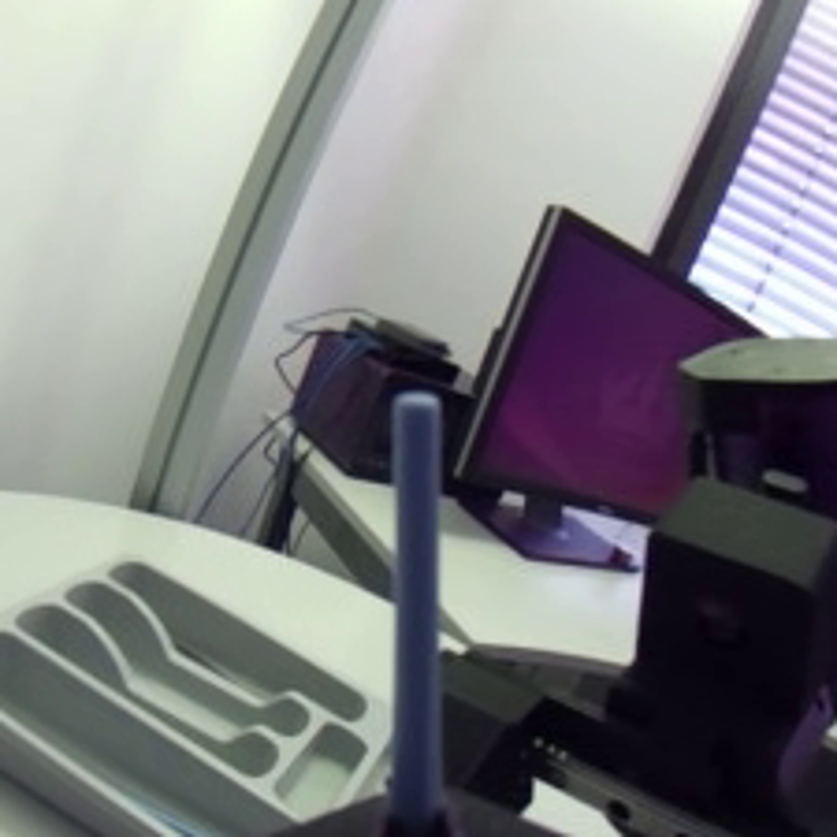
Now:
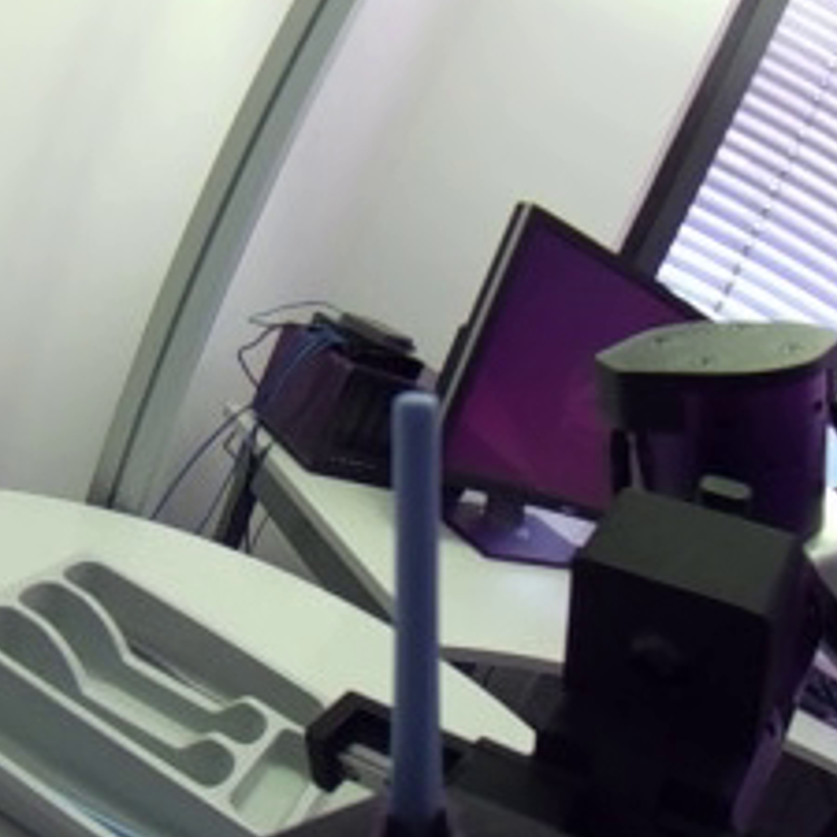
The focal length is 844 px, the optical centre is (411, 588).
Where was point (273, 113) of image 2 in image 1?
[305, 120]
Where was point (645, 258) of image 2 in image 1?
[677, 259]
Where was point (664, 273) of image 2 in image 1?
[695, 273]
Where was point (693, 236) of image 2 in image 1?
[724, 236]
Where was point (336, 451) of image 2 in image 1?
[373, 456]
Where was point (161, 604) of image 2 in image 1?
[206, 603]
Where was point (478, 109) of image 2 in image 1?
[506, 113]
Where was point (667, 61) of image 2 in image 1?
[693, 61]
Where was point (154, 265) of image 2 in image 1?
[190, 273]
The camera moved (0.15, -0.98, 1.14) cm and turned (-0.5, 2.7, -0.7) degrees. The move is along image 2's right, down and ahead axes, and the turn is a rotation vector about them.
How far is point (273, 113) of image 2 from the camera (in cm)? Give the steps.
Match in image 1: (305, 120)
Lens distortion: too large to triangulate
Depth by eye ~ 80.6 cm
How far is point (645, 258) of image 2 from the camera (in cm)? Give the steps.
Match in image 1: (677, 259)
Lens distortion: too large to triangulate
Depth by eye ~ 209.4 cm
